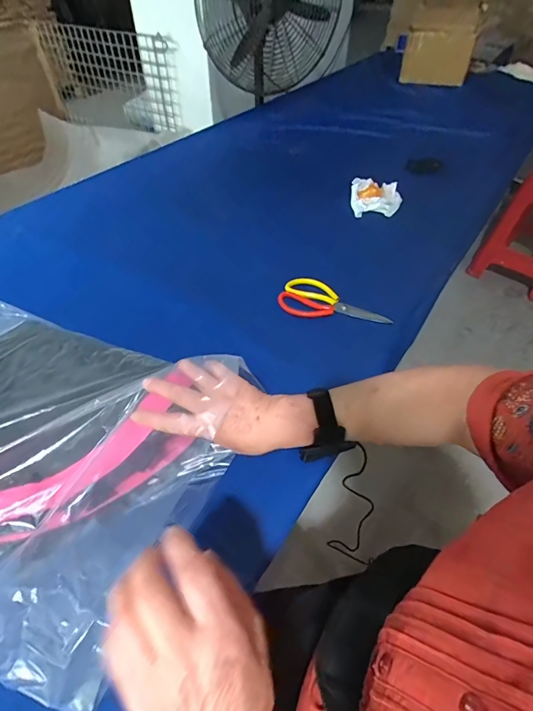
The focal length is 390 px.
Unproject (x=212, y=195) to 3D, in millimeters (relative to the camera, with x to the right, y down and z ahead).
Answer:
(-182, -536, 1297)

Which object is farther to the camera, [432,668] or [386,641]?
[386,641]

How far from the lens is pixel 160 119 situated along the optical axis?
179.4cm

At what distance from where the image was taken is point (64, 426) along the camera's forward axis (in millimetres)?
479

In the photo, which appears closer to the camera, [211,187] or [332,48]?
[211,187]

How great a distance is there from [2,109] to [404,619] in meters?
2.724

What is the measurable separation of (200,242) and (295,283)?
716 mm

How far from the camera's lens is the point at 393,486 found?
131.2cm

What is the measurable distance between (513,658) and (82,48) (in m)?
2.505

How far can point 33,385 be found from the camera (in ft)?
1.703

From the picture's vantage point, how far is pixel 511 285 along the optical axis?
1.923 metres

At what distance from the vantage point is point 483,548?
260 mm

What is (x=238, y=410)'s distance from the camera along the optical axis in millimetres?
458

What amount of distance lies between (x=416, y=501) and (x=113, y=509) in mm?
1115

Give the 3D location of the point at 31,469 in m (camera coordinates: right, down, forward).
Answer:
(-0.275, 0.133, 0.451)

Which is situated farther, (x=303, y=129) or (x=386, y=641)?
(x=303, y=129)

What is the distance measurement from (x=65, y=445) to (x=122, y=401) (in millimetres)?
81

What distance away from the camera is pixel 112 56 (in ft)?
5.812

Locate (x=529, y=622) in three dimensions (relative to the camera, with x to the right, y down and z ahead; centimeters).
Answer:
(14.7, 14.8, 21.5)

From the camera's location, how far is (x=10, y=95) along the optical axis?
2001 mm

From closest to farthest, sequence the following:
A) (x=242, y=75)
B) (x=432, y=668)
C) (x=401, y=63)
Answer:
(x=432, y=668) < (x=242, y=75) < (x=401, y=63)

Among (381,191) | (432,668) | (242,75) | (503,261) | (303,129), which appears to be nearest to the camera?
(432,668)

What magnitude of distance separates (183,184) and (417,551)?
120.7cm
